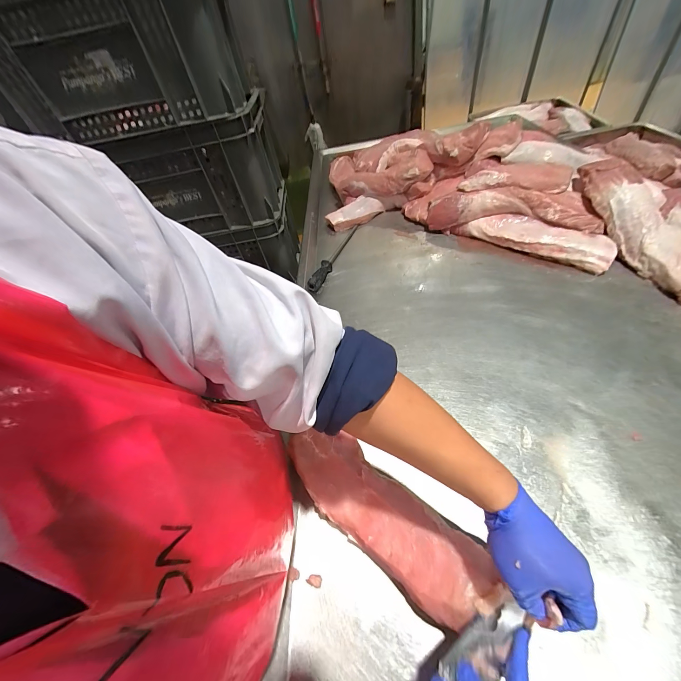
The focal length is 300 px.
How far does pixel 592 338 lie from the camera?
64.5 centimetres

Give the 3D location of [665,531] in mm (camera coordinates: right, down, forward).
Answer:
(446, 262, 406)

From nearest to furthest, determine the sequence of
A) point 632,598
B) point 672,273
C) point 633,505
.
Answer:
point 632,598
point 633,505
point 672,273

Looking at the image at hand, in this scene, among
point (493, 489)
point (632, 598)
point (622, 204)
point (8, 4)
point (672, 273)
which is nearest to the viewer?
point (493, 489)

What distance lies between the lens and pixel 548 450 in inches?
19.60

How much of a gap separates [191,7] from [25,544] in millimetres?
780

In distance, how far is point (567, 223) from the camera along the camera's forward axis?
83.7 centimetres

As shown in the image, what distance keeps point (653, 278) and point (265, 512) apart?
978mm

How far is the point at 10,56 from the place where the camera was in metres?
0.541

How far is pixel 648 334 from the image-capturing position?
0.628m

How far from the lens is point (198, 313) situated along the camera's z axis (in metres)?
0.227

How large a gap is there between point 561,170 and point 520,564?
1.049 metres

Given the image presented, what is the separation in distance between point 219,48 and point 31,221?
666 millimetres

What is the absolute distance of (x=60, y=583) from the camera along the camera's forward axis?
0.486 ft

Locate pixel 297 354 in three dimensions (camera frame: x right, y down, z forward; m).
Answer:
(-0.037, 0.012, 0.254)

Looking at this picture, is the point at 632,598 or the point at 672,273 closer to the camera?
the point at 632,598

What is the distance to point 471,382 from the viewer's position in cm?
60.6

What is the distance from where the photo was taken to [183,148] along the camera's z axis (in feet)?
2.221

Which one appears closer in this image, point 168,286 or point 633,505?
point 168,286

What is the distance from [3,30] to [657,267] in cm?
141.3

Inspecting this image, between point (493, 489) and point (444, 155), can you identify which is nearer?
point (493, 489)

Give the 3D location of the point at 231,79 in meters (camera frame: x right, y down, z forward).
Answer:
(-0.231, -0.553, 0.627)

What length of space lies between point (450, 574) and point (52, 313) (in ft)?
1.474
